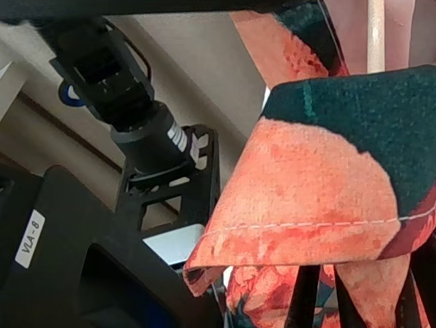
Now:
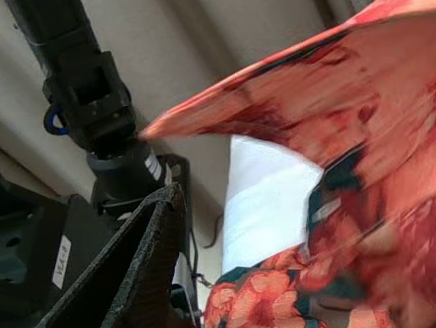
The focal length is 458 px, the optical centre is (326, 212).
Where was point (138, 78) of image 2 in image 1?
[176, 49]
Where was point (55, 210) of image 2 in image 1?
[26, 183]
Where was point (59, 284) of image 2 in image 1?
[25, 264]
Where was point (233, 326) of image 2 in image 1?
[251, 307]
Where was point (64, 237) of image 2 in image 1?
[36, 212]
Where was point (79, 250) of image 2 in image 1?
[55, 225]
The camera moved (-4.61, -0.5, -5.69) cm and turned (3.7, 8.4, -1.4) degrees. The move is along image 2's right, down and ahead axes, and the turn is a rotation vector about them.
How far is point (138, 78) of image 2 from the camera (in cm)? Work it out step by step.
In image 1: (176, 49)
Lens distortion: small
With the camera's turn undone = (176, 49) rotated by (-3.7, -8.4, 1.4) degrees = (106, 68)
Shift in x = 106 − 138 = -32 px
Pixels from centre = 106 − 326 = -220 px
Depth = (focal length × move right − pixels from centre × move ahead) ÷ shift = (458 × (-4.61) − (-220) × (-5.69)) ÷ (-32) = (-2111.38 − 1251.8) ÷ (-32) = -3363.18 ÷ (-32) = 105.1 cm
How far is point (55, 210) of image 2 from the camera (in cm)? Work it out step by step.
In image 1: (26, 183)
Lens distortion: small
With the camera's turn undone = (26, 183) rotated by (-3.7, -8.4, 1.4) degrees = (-79, 202)
Shift in x = -79 − 55 = -134 px
Pixels from centre = -79 − 326 = -405 px
Depth = (focal length × move right − pixels from centre × move ahead) ÷ shift = (458 × (-4.61) − (-405) × (-5.69)) ÷ (-134) = (-2111.38 − 2304.45) ÷ (-134) = -4415.83 ÷ (-134) = 33.0 cm
